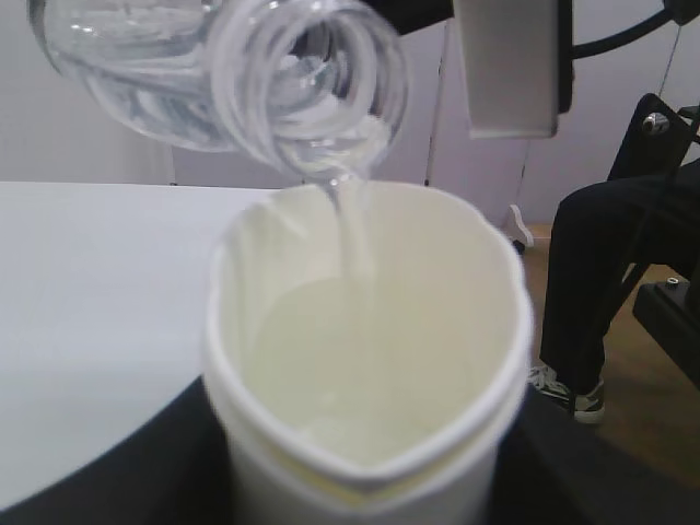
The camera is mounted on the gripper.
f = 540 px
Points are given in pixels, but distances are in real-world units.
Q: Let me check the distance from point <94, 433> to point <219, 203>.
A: 263 millimetres
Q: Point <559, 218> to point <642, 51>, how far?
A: 1097 millimetres
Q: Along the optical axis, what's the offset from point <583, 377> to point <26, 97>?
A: -365 millimetres
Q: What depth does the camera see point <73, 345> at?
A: 309 millimetres
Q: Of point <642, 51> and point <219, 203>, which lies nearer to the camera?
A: point <219, 203>
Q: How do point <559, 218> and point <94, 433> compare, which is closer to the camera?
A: point <94, 433>
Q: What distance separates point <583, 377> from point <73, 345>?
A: 1139 millimetres
